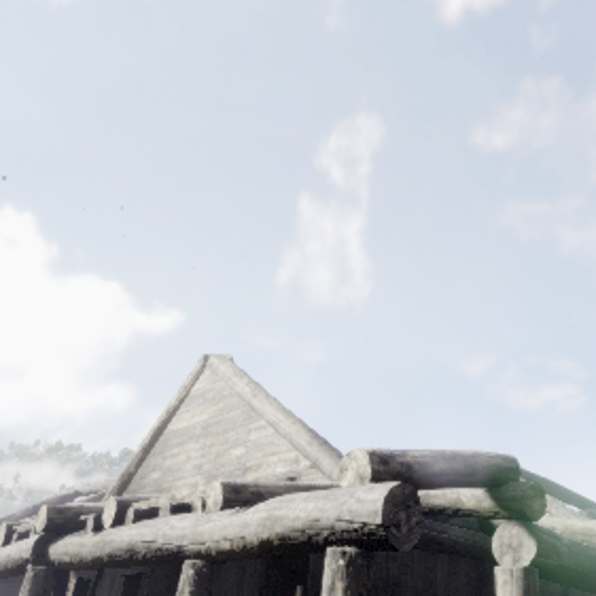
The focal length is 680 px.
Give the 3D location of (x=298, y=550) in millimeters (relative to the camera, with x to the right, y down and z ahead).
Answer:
(2, 2381, 5950)

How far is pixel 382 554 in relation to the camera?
810 centimetres

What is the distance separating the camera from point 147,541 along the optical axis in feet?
26.0

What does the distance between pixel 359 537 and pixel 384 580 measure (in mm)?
3309

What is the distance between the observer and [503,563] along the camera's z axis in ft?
22.3

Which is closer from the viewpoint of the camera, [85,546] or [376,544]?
[376,544]

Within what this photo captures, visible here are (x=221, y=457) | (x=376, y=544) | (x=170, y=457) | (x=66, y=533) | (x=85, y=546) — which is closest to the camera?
(x=376, y=544)

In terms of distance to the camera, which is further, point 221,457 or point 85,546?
point 221,457

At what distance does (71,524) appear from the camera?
34.0 ft

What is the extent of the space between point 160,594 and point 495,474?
643 centimetres

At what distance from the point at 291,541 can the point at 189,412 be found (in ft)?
25.6

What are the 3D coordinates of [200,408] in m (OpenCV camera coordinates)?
(-1.85, 2.30, 13.13)

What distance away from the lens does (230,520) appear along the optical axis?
6704mm

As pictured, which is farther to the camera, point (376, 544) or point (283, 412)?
point (283, 412)

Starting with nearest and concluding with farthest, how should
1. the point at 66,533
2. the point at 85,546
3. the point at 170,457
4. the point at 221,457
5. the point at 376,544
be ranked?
the point at 376,544, the point at 85,546, the point at 66,533, the point at 221,457, the point at 170,457

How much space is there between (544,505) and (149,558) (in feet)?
15.3

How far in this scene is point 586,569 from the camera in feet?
23.1

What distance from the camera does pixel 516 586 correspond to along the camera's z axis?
638cm

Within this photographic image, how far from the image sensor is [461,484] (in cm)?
671

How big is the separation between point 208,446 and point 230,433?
0.70 m

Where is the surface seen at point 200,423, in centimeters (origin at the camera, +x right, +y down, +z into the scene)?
(-183, 255, 1293)

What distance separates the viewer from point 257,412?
37.4 feet

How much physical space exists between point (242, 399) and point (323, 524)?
648cm
